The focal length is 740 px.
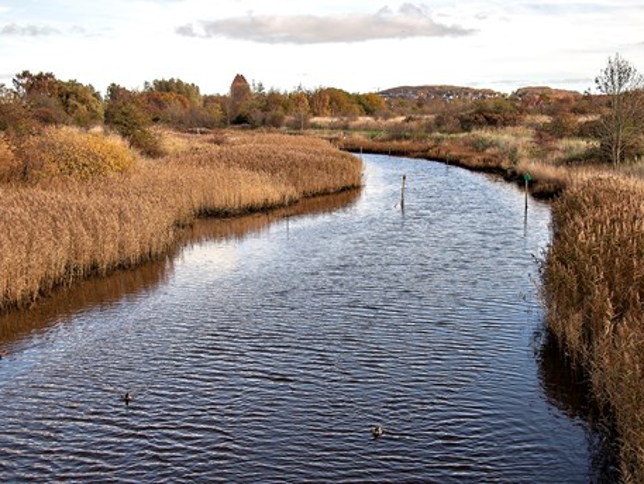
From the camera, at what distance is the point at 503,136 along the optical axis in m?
57.2

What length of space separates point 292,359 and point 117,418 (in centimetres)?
324

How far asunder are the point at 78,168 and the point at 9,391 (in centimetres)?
1515

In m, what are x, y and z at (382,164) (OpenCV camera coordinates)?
(4.31, -5.51, 52.40)

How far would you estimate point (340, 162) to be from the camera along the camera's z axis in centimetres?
3811

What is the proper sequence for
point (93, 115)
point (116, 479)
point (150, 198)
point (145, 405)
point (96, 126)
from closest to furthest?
point (116, 479) → point (145, 405) → point (150, 198) → point (96, 126) → point (93, 115)

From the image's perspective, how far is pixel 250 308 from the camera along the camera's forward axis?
1552 cm

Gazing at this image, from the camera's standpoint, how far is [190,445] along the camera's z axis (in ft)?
30.6

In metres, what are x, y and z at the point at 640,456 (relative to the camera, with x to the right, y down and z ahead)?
(2.71, 1.82, 6.23)

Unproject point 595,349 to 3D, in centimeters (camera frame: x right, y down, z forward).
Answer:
(384, 150, 1029)

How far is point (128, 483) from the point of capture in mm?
8416

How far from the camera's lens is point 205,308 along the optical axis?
15.7m

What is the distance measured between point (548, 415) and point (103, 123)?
5070 centimetres

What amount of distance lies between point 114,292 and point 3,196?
16.5 ft

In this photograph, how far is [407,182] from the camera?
131ft

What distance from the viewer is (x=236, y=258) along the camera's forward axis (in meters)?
20.7

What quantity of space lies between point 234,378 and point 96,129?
34.8 m

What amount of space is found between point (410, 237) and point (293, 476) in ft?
51.1

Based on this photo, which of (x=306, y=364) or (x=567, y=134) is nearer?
(x=306, y=364)

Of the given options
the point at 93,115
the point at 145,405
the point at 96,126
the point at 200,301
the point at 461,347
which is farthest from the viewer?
the point at 93,115

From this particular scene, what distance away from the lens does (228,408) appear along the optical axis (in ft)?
34.2

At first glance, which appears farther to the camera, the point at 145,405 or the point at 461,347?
the point at 461,347
